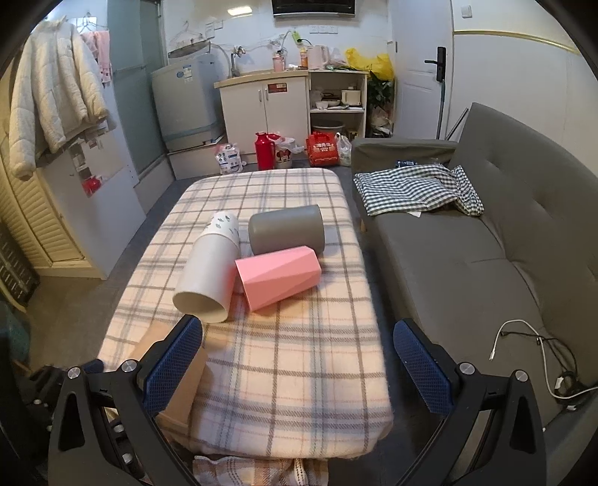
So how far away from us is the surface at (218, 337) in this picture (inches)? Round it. The depth is 10 in.
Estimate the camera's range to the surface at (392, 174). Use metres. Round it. Around 0.88 m.
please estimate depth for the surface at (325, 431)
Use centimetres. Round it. 17 cm, roughly.
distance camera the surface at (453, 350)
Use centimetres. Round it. Roughly 40 cm.
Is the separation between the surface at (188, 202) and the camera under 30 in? yes
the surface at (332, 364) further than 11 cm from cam yes
